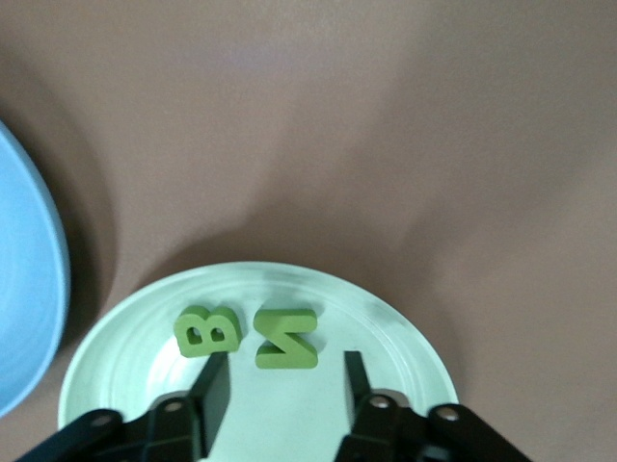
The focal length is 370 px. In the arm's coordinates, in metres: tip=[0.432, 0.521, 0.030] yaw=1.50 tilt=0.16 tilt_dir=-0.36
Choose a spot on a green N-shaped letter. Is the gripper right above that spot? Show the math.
Green N-shaped letter: at (290, 351)
Going straight down, the gripper lands at: (290, 342)
Error right in the picture: about 0.000 m
Error up in the picture: about -0.005 m
Picture right, in the arm's axes = (cos(yaw), sin(yaw)) = (cos(1.50), sin(1.50)) = (0.071, 0.997)
Picture up, in the arm's axes = (-sin(yaw), cos(yaw)) = (-0.997, 0.071)
Move = error right * picture right + error up * picture up = 0.000 * (0.071, 0.997) + (-0.005) * (-0.997, 0.071) = (0.005, 0.000) m
Target = tip + move = (0.432, 0.521) + (0.005, 0.000) = (0.437, 0.521) m
Distance to move = sqrt(0.005^2 + 0.000^2) = 0.005 m
Lined up (within 0.02 m)? 0.005 < 0.02, so yes
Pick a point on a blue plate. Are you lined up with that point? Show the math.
Blue plate: at (35, 278)
Going straight down, the gripper lands at: (290, 342)
Error right in the picture: about -0.126 m
Error up in the picture: about 0.032 m
Picture right, in the arm's axes = (cos(yaw), sin(yaw)) = (cos(1.50), sin(1.50)) = (0.071, 0.997)
Picture up, in the arm's axes = (-sin(yaw), cos(yaw)) = (-0.997, 0.071)
Move = error right * picture right + error up * picture up = -0.126 * (0.071, 0.997) + 0.032 * (-0.997, 0.071) = (-0.041, -0.123) m
Target = tip + move = (0.432, 0.521) + (-0.041, -0.123) = (0.391, 0.398) m
Distance to move = sqrt((-0.041)^2 + (-0.123)^2) = 0.130 m
Lined up (within 0.02 m)? 0.130 >= 0.02, so no
